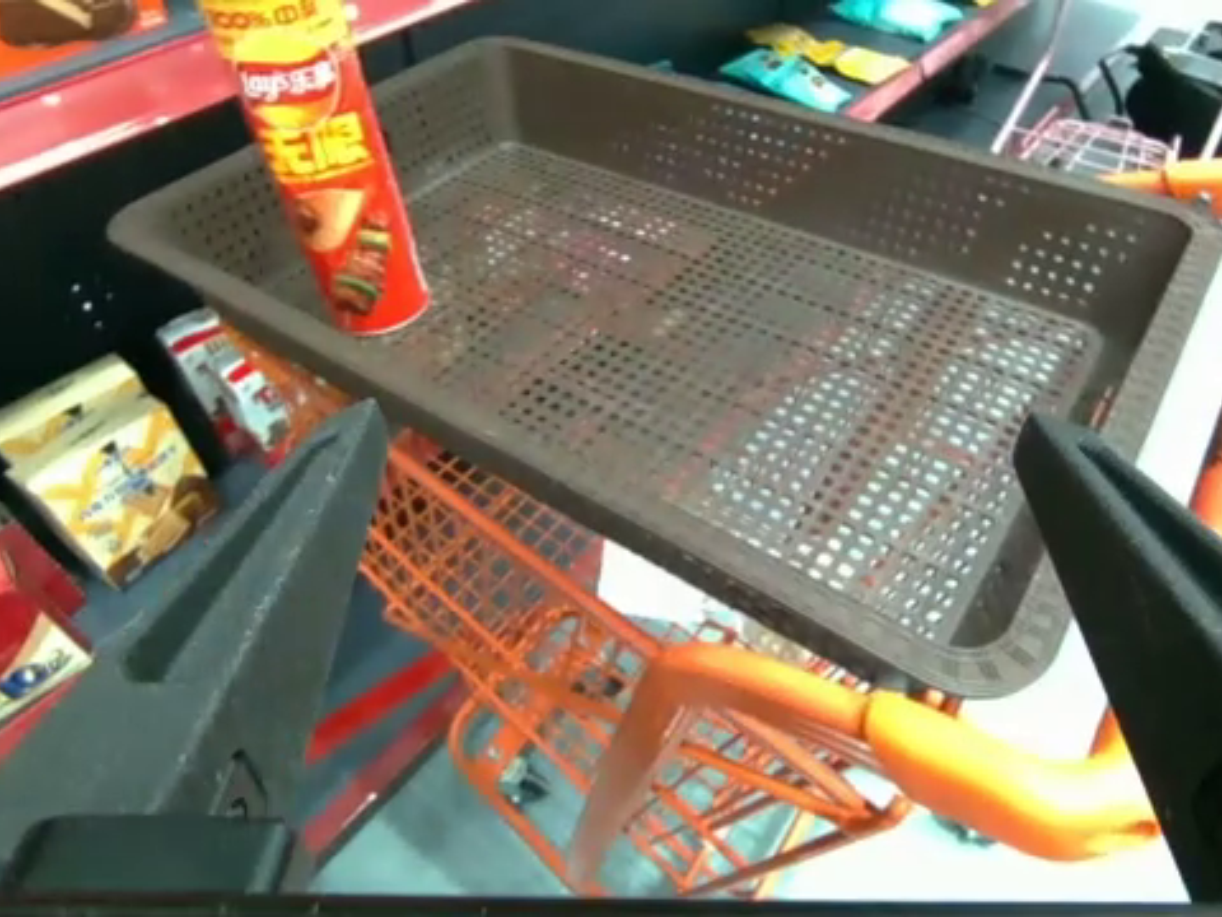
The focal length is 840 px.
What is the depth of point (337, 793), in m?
0.958
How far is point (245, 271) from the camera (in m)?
0.532
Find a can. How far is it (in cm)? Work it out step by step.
Location: (322, 166)
Edge pixels: (274, 175), (380, 132)
Size in pixels = √((380 − 274)² + (175 − 132)²) = 114 px
Actual size ≈ 6.0 cm
Distance = focal length × actual size / size in pixels = 840 × 6.0 / 114 = 44.2 cm
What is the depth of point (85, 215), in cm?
68.9
